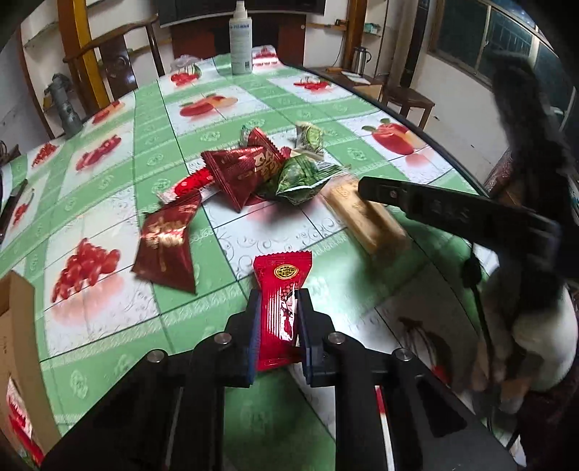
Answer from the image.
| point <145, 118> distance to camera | 28cm. |
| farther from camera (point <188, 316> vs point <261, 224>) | Point <261, 224>. |
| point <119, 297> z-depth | 13cm. |
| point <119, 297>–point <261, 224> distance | 12cm. |
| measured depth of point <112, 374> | 10cm. |
